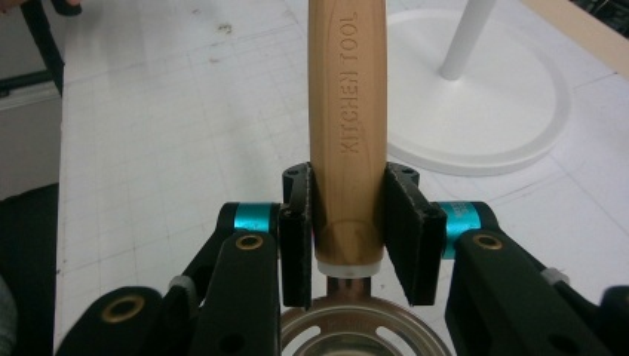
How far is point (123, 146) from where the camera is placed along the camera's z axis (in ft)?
0.892

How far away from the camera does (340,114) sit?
9.1 centimetres

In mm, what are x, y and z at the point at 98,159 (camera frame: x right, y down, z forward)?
(-179, -15, 266)

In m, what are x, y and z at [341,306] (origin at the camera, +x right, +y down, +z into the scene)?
(0.008, 0.036, 0.090)

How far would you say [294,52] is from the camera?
33.4 centimetres

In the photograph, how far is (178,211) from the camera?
0.238 metres

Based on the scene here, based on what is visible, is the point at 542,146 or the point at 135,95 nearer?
the point at 542,146

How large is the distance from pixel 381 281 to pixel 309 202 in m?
0.145

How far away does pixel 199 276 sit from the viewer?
6.8 centimetres

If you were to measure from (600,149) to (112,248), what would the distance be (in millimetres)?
383

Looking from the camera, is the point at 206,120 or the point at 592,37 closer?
the point at 206,120

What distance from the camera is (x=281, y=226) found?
7.4 centimetres

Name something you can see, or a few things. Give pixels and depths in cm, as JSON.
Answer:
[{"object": "handle", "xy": [346, 89], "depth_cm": 9.0}]

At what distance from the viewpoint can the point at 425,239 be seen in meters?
0.072

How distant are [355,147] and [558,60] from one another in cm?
34.4

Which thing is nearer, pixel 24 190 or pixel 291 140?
pixel 291 140

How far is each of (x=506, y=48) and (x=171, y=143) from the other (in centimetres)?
32.8

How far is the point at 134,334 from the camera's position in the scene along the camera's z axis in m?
0.047
